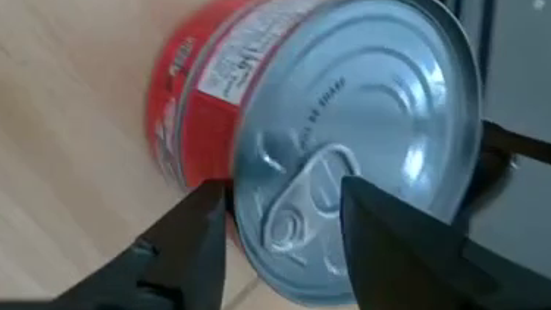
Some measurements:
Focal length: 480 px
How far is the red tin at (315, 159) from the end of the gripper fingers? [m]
0.018 meters, roughly.
